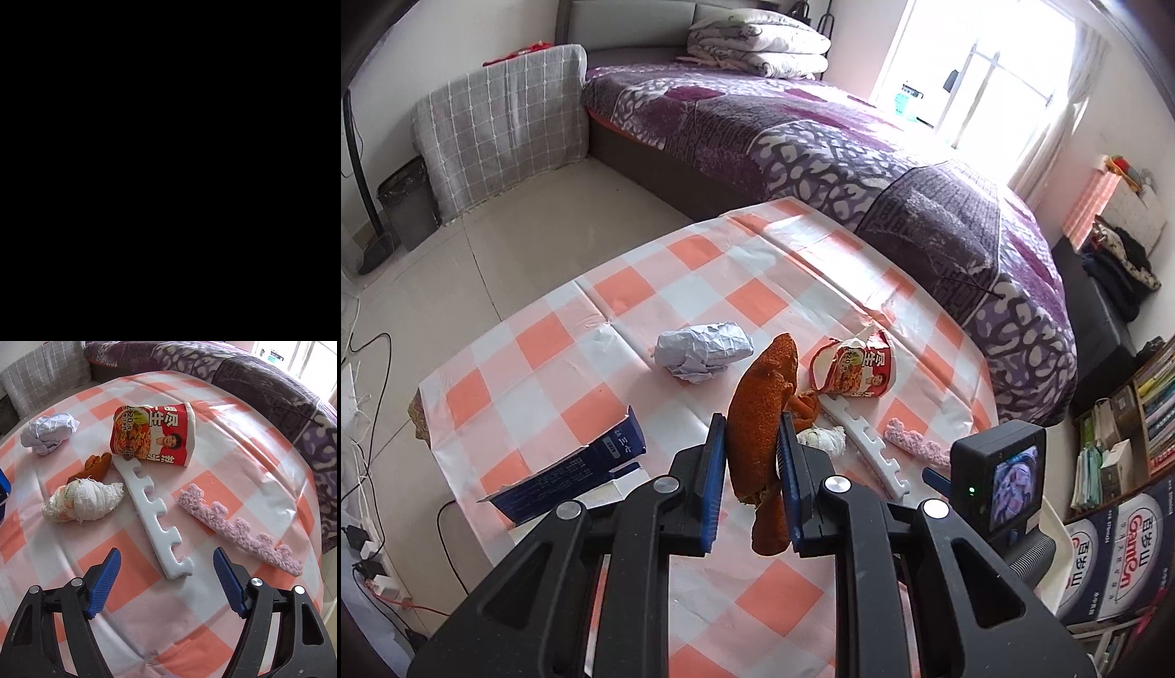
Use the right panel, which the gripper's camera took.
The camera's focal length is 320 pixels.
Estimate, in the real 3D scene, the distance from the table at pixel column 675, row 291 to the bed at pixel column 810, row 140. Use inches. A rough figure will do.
19 inches.
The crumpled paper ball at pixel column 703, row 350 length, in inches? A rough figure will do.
4 inches.
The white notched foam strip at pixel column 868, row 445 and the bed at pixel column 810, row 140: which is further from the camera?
The bed.
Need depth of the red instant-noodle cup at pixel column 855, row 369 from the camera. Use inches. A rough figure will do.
12 inches.
